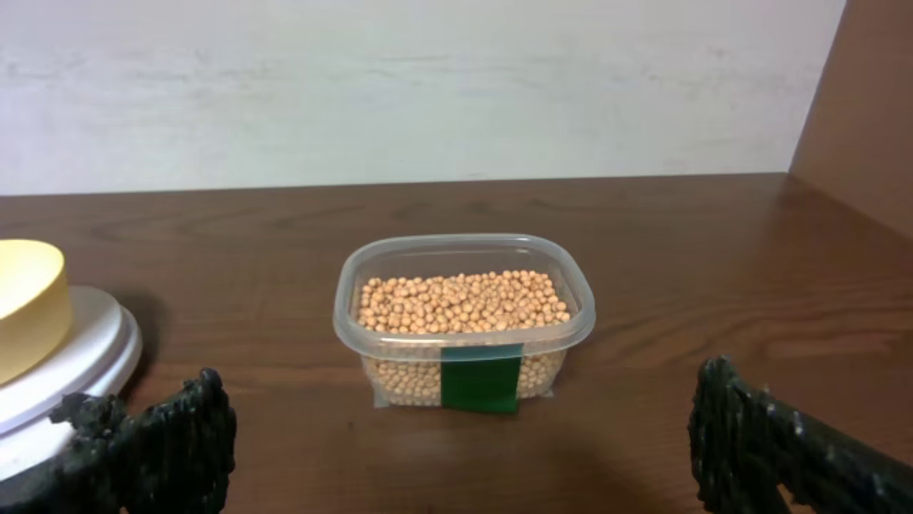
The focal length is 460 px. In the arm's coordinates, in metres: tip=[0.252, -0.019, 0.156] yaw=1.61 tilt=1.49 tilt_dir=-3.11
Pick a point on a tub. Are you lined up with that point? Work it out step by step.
Tub: pixel (464, 347)
Going straight down, the gripper lands: below the image
Gap right in the image ≈ 0.005 m
Gap up in the image ≈ 0.131 m
Image right, in the arm's axes = (cos(yaw), sin(yaw)) = (cos(1.61), sin(1.61)) = (-0.039, 0.999)
Image up, in the arm's axes = (-sin(yaw), cos(yaw)) = (-0.999, -0.039)
Move = gap right * image right + gap up * image up = 0.005 * (-0.039, 0.999) + 0.131 * (-0.999, -0.039) = (-0.131, 0.000) m
Goal = tip + move = (0.252, -0.019) + (-0.131, 0.000) = (0.121, -0.019) m
Length of the move = sqrt((-0.131)^2 + 0.000^2) = 0.131 m
Lined up (within 0.02 m)? 0.131 >= 0.02, so no
